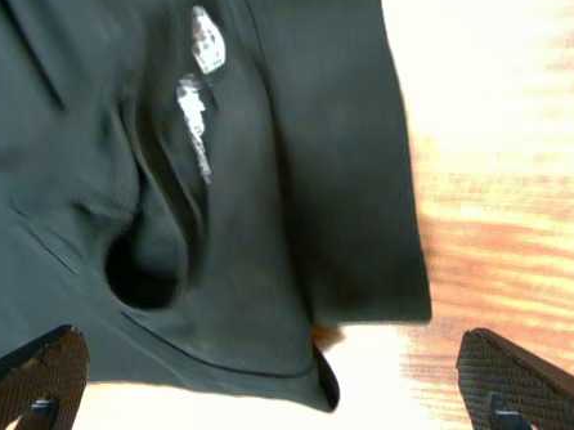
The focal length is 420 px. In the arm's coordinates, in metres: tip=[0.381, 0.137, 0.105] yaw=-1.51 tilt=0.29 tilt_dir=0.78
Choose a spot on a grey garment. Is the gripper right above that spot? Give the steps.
Grey garment: at (48, 222)
Spot straight below the gripper: (316, 222)
Offset right in the image ~ -0.149 m
Offset up in the image ~ -0.009 m
Image right, in the arm's axes = (cos(yaw), sin(yaw)) = (cos(-1.51), sin(-1.51)) = (0.061, -0.998)
Image up, in the arm's axes = (-sin(yaw), cos(yaw)) = (0.998, 0.061)
Move = offset right * image right + offset up * image up = -0.149 * (0.061, -0.998) + (-0.009) * (0.998, 0.061) = (-0.018, 0.148) m
Target = tip + move = (0.381, 0.137) + (-0.018, 0.148) = (0.363, 0.285) m
Distance to move = sqrt((-0.018)**2 + 0.148**2) = 0.149 m
Lined up (within 0.02 m)? 0.149 >= 0.02, so no
